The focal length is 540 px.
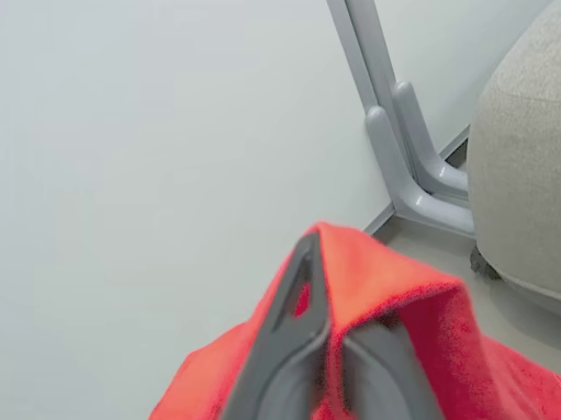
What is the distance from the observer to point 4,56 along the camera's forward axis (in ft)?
1.733

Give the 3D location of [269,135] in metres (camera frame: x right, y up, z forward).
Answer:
(-0.012, 0.097, 0.718)

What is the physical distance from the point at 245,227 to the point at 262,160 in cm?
9.2

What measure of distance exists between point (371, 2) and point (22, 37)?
1.499 feet

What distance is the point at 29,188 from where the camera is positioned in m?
0.565

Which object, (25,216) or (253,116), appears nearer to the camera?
(25,216)

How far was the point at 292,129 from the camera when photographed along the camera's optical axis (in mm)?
738

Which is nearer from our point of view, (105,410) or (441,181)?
(105,410)

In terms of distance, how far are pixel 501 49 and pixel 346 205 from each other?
43.3 centimetres

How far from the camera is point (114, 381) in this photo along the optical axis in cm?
66.5

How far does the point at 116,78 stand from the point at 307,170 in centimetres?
28.9

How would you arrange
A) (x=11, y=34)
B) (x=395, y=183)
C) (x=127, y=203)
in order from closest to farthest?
1. (x=11, y=34)
2. (x=127, y=203)
3. (x=395, y=183)

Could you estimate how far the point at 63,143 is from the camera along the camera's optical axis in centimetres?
57.5

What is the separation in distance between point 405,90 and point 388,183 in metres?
0.147

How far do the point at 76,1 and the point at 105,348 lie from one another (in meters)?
0.384

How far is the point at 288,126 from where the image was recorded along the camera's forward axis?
0.732 m

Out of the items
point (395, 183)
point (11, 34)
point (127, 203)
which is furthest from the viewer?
point (395, 183)

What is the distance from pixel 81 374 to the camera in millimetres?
638

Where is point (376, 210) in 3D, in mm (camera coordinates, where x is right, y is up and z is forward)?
(158, 0, 869)

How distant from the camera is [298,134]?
2.440 ft

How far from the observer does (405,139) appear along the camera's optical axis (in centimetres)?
87.1

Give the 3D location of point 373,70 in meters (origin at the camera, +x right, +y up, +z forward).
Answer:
(0.140, 0.205, 0.804)

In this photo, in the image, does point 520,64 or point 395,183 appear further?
point 395,183
